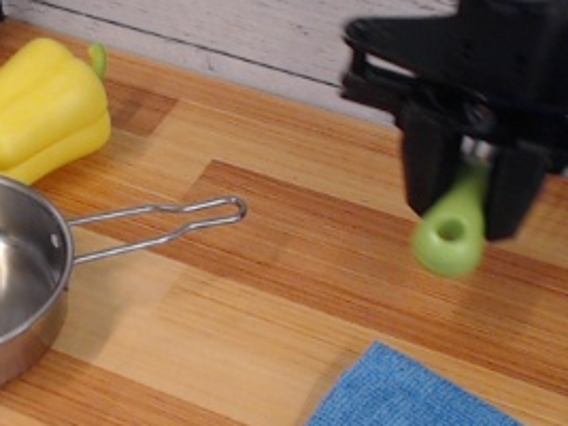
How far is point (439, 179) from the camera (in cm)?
45.1
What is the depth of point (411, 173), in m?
0.442
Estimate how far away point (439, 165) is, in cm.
44.0
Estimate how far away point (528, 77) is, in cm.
39.2
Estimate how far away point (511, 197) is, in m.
0.429
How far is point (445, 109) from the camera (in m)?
0.424
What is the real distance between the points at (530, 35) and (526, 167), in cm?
5.0
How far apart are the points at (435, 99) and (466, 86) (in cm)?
1.8
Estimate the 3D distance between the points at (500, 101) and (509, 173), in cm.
2.9
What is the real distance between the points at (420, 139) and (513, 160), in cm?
3.1
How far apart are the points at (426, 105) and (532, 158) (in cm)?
3.8
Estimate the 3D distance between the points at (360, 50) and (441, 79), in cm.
3.1
